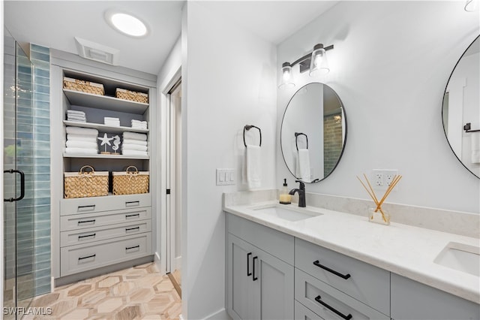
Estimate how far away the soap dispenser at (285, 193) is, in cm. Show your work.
Edge pixels: (285, 178), (285, 204)
Physical size ≈ 20.8 cm
Apparent size = 204 - 178 = 26 px
Focal length ≈ 210 px
Depth = focal length * physical size / apparent size = 210 * 20.8 / 26 = 168.0 cm
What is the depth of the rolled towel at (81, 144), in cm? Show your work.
Edge pixels: (65, 143), (97, 145)
Physical size ≈ 33.5 cm
Apparent size = sqrt((97 - 65)^2 + (145 - 143)^2) = 32 px
Depth = focal length * physical size / apparent size = 210 * 33.5 / 32 = 219.8 cm
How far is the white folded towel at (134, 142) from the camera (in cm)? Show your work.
Edge pixels: (122, 141), (147, 143)
Physical size ≈ 29.4 cm
Apparent size = sqrt((147 - 122)^2 + (143 - 141)^2) = 25 px
Depth = focal length * physical size / apparent size = 210 * 29.4 / 25 = 247.0 cm
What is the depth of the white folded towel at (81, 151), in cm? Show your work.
Edge pixels: (65, 150), (98, 151)
Physical size ≈ 34.2 cm
Apparent size = sqrt((98 - 65)^2 + (151 - 150)^2) = 33 px
Depth = focal length * physical size / apparent size = 210 * 34.2 / 33 = 217.6 cm
